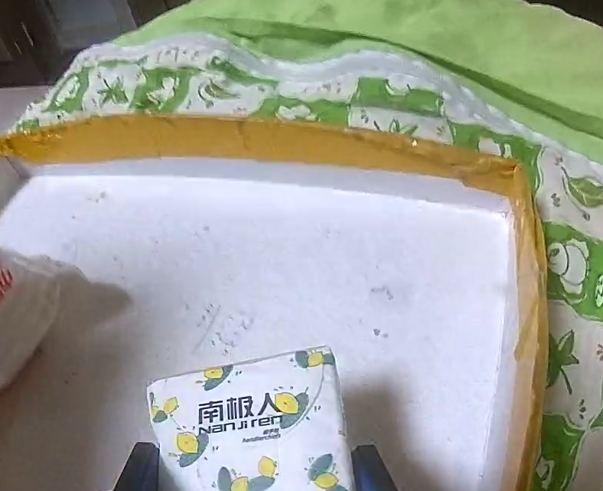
The distance from the camera to the foam tray at pixel [260, 263] is 19.4 cm.
The vector from the foam tray at pixel [260, 263] to point [303, 144] has a length of 5.5 cm.
The distance from the camera to point [303, 144] is 20.0 cm.
The distance from the camera to point [150, 200] is 23.1 cm.
The distance from the camera to point [43, 9] is 139.8 cm.
The z-distance from the camera to point [63, 482] is 14.1 cm.
